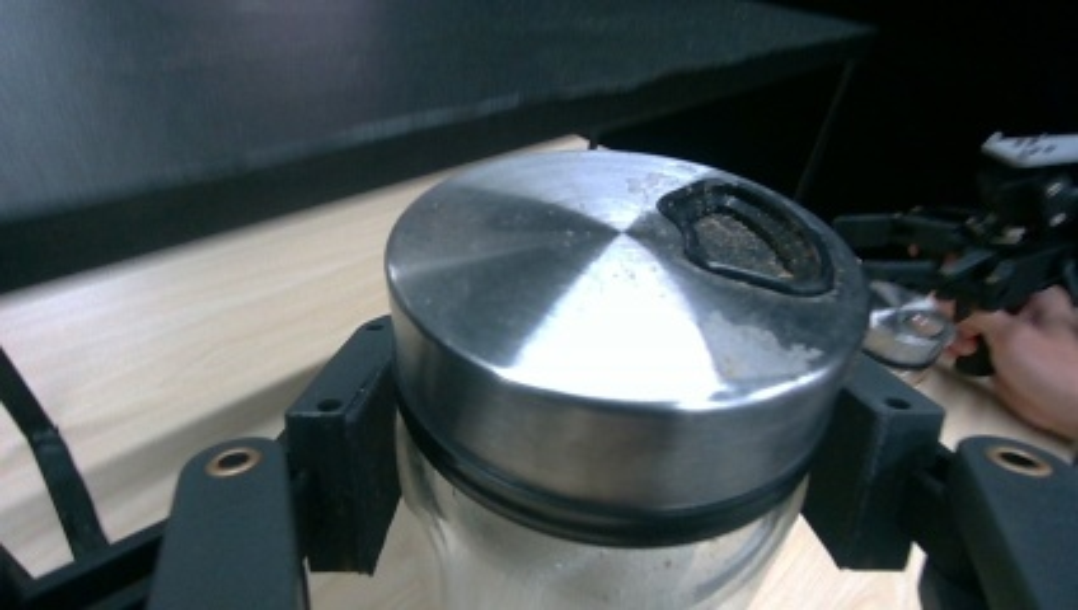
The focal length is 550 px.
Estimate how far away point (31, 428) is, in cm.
31.6
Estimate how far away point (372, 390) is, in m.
0.080
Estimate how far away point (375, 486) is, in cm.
8.1
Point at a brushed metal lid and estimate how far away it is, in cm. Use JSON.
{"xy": [631, 298], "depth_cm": 7.0}
